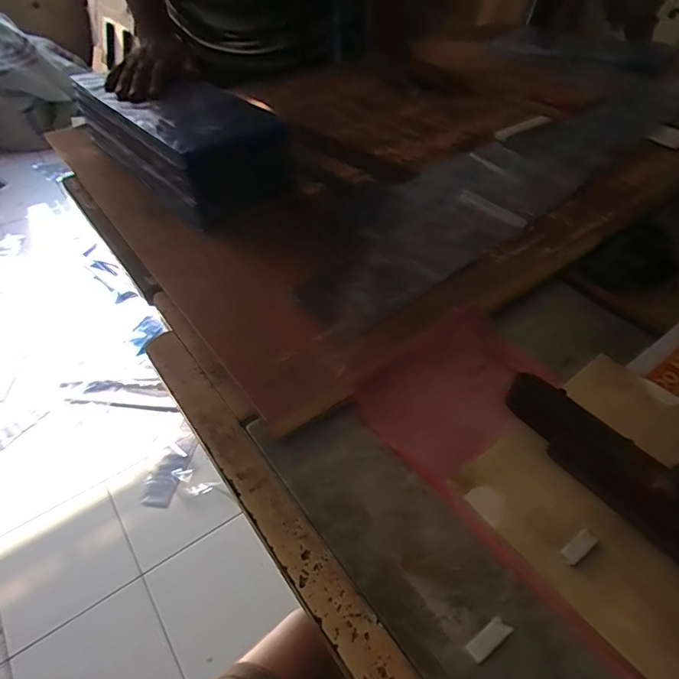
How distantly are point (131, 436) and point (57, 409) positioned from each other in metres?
0.264

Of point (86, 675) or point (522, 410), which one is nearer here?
point (522, 410)

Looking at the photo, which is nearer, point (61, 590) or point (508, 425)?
point (508, 425)

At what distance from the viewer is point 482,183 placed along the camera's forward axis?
675 millimetres

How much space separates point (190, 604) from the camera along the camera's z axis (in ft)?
3.840

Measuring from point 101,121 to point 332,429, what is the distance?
2.175ft

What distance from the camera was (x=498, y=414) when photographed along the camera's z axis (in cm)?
42.5

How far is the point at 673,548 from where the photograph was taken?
0.348 metres

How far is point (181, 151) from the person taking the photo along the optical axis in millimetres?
587

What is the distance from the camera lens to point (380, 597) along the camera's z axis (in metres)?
0.338

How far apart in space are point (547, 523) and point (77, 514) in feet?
4.333

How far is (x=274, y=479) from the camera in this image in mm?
398

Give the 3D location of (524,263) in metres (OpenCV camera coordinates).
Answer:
(0.217, -0.089, 0.567)

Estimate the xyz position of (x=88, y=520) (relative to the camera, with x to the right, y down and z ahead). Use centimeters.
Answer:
(-67.2, 48.4, 129.3)

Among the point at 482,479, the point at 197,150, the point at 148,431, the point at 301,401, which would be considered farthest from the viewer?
the point at 148,431

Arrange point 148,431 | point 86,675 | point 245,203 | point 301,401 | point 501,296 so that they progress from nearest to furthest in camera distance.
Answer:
point 301,401 → point 501,296 → point 245,203 → point 86,675 → point 148,431

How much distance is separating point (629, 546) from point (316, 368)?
285 mm

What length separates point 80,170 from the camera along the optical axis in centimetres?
80.3

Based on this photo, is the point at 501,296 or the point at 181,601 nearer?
the point at 501,296

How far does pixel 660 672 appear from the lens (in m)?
0.301

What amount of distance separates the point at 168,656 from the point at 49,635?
285 millimetres

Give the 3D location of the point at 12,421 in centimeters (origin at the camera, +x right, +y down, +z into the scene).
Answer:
(-100.9, 25.4, 149.2)

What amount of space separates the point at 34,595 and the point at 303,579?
1.171 metres
